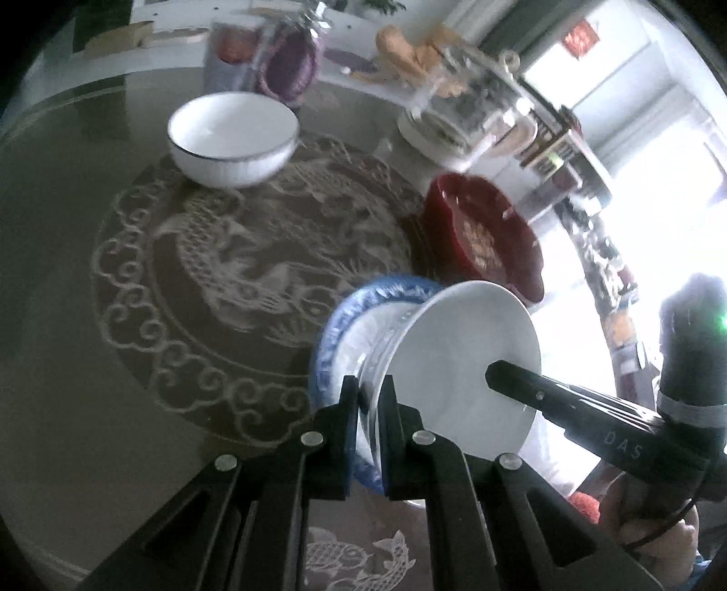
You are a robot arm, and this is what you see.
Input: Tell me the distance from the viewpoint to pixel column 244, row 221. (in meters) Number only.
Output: 0.21
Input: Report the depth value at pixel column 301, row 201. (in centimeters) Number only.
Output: 24
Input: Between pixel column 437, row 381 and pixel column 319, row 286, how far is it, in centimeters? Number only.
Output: 12
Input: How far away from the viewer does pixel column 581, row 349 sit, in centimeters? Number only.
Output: 40
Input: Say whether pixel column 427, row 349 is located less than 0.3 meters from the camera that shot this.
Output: yes
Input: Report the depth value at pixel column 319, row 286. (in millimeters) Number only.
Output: 220
